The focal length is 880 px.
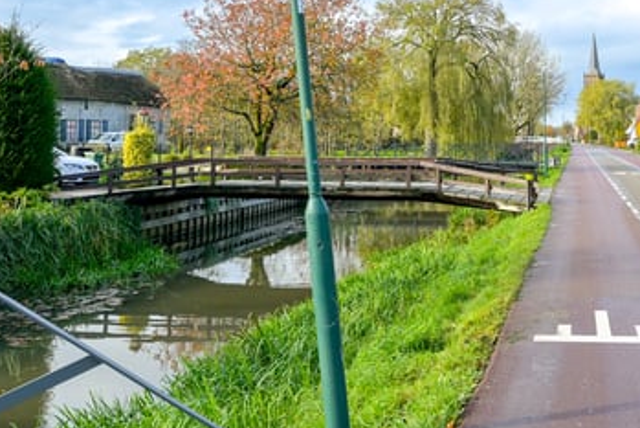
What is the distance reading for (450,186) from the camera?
26856mm

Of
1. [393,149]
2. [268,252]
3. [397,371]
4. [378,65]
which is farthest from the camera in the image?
[393,149]

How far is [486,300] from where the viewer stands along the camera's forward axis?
35.6 ft

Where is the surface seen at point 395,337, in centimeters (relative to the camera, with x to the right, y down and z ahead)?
(83, 135, 973)

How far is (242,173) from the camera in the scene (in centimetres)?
2951

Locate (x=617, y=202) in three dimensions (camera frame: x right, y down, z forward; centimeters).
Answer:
(885, -33, 2600)

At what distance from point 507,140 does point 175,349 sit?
101 feet

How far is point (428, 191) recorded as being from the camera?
26280 millimetres

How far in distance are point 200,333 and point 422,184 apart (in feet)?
43.1

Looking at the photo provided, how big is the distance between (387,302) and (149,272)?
971cm

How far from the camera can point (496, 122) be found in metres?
40.8

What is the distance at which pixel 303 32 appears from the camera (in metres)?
4.70

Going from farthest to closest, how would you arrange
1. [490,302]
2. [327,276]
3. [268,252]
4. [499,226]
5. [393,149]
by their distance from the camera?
[393,149] → [268,252] → [499,226] → [490,302] → [327,276]

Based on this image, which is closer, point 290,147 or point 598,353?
point 598,353

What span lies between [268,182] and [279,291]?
32.6ft

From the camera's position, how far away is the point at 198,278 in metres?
21.6

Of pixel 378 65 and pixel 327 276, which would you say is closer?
pixel 327 276

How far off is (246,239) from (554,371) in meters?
24.0

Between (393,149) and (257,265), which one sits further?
(393,149)

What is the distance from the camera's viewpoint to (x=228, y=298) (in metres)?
18.8

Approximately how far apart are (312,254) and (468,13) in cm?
3820

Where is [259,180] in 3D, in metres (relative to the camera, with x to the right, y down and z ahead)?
(-2.03, -1.12, 29.45)

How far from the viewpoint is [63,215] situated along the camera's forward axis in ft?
65.8
